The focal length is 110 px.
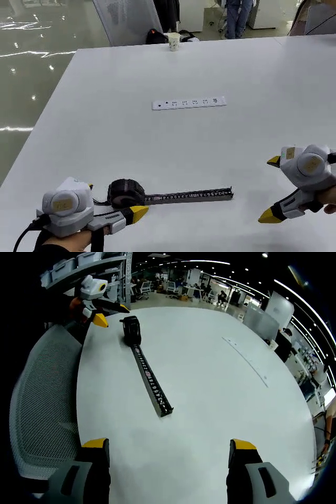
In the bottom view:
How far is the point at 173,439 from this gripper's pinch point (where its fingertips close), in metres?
0.074

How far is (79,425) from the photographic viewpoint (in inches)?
6.70

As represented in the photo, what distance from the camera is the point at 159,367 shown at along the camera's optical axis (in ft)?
0.914

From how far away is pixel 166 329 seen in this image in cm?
38.6

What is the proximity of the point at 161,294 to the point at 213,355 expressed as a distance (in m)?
5.170

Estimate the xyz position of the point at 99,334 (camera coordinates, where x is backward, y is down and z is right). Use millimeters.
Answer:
(-347, -206, -278)

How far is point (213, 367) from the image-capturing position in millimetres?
305

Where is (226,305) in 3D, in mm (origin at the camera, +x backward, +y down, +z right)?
(-3658, -3699, 2664)

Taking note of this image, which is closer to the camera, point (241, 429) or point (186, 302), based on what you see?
point (241, 429)

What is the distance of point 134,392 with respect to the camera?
0.231 meters

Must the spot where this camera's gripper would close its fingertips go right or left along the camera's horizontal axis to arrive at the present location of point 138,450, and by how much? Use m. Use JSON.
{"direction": "left", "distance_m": 0.059}

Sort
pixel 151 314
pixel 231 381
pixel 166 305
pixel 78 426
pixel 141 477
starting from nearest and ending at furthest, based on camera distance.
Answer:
pixel 141 477 → pixel 78 426 → pixel 231 381 → pixel 151 314 → pixel 166 305

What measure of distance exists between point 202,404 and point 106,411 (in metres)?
0.205

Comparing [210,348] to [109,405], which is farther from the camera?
[210,348]

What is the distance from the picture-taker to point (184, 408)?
8.91 inches

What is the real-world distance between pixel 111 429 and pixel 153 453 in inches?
3.62

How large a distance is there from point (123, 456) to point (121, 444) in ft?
0.080

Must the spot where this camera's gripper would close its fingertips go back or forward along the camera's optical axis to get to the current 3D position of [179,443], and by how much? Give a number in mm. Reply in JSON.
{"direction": "forward", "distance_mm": 60}

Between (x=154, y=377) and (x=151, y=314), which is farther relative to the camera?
(x=151, y=314)

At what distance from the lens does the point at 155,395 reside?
22.1cm

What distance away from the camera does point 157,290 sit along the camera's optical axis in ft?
11.637

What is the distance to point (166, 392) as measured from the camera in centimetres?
24.1

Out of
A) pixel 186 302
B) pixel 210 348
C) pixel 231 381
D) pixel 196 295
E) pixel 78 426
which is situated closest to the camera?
pixel 78 426

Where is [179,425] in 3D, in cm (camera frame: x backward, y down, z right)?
(-20.5, 7.7, 2.1)

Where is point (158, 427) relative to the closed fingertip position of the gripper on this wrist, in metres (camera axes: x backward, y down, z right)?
(-0.073, 0.017, -0.023)

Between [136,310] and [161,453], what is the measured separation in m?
0.656

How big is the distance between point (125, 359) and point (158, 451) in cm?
23.8
